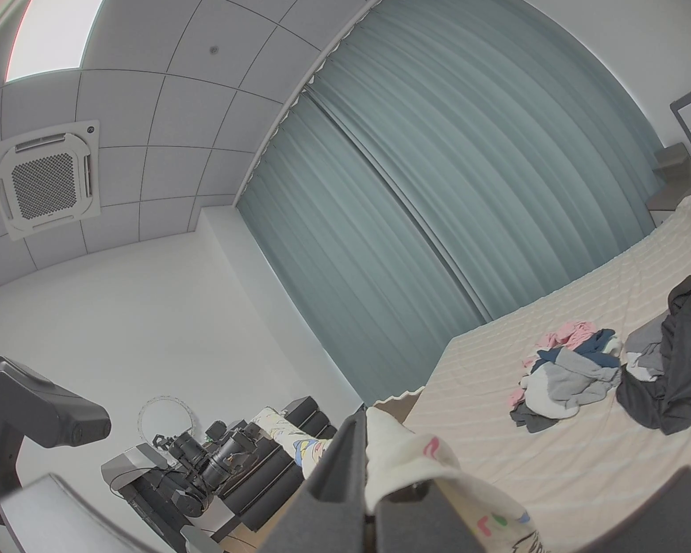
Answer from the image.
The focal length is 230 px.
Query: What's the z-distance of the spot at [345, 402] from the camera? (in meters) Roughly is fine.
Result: 2.2
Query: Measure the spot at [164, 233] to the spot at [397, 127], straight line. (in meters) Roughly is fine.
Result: 2.7
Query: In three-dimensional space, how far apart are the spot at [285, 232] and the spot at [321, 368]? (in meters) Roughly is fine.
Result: 1.5
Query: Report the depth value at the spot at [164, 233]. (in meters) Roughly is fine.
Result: 2.3
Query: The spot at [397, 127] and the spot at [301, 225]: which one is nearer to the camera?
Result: spot at [397, 127]
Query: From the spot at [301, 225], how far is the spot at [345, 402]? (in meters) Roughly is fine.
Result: 1.9
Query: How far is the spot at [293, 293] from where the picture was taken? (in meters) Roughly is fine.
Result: 2.5
